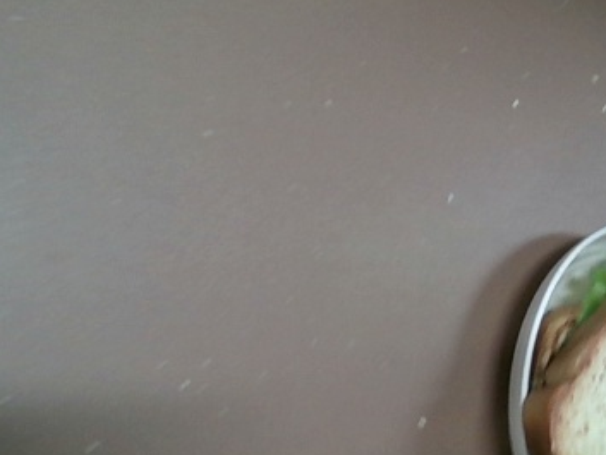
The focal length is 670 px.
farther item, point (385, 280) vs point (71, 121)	point (385, 280)
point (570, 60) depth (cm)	39
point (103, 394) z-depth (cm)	23
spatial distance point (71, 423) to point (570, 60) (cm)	33
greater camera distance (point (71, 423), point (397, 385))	point (397, 385)
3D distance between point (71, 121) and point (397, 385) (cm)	17
